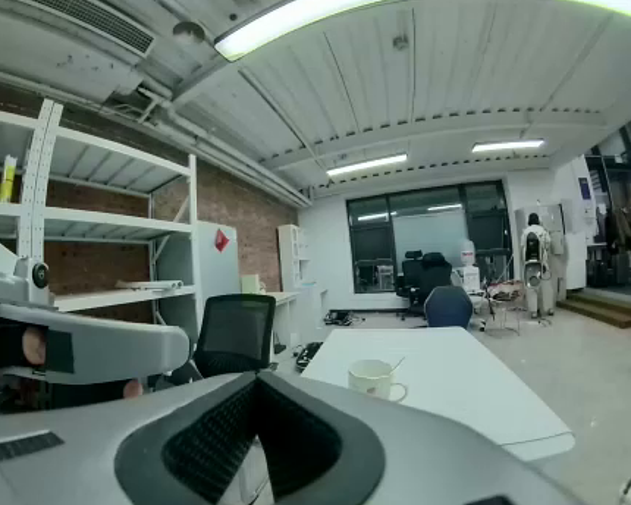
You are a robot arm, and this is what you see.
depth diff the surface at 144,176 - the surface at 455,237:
-321 cm
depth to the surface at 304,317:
380 cm
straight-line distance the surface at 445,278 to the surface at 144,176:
369 cm
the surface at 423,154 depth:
397 cm
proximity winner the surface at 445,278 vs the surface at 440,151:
the surface at 445,278
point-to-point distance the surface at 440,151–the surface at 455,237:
171 cm
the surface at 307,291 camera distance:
382 cm
